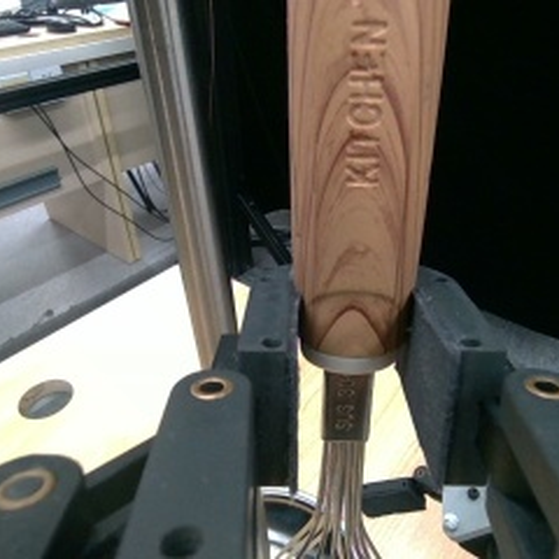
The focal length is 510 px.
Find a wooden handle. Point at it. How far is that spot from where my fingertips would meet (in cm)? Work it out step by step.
Where the fingertips would meet: at (345, 308), depth: about 11.2 cm
Wooden handle: at (364, 43), depth: about 7.6 cm
Ahead = object depth - fingertip depth = 7.6 - 11.2 = -3.6 cm
Right of the fingertips: about 0.0 cm
Down from the fingertips: about -4.2 cm
Straight-line distance = sqrt(ahead^2 + right^2 + down^2) = sqrt((-3.6)^2 + 0.0^2 + (-4.2)^2) = 5.5 cm
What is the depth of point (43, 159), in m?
1.381
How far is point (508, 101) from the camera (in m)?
0.994
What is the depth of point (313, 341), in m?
0.097
